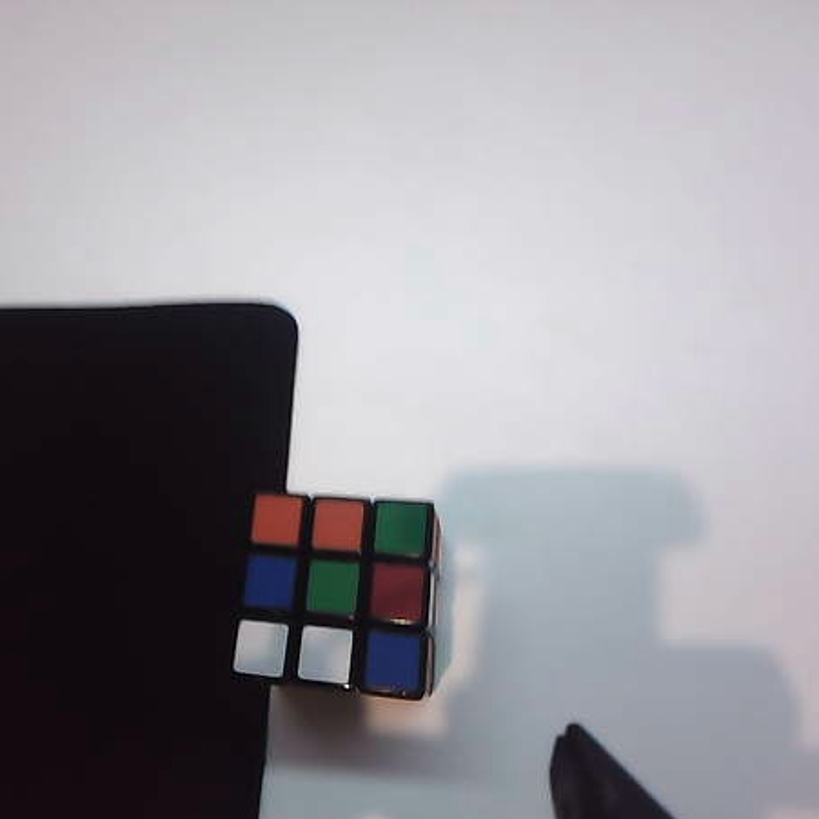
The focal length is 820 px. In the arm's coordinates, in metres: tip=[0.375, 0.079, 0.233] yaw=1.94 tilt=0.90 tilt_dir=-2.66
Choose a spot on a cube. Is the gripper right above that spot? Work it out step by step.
Cube: pixel (336, 612)
Spot straight below the gripper: (391, 740)
Offset right in the image: about -0.011 m
Offset up in the image: about 0.035 m
Image right, in the arm's axes = (cos(yaw), sin(yaw)) = (cos(1.94), sin(1.94)) = (-0.361, 0.933)
Image up, in the arm's axes = (-sin(yaw), cos(yaw)) = (-0.933, -0.361)
Move = offset right * image right + offset up * image up = -0.011 * (-0.361, 0.933) + 0.035 * (-0.933, -0.361) = (-0.029, -0.023) m
Goal = tip + move = (0.375, 0.079) + (-0.029, -0.023) = (0.346, 0.056) m
Length of the move = sqrt((-0.029)^2 + (-0.023)^2) = 0.037 m
Lined up (within 0.02 m)? 0.037 >= 0.02, so no
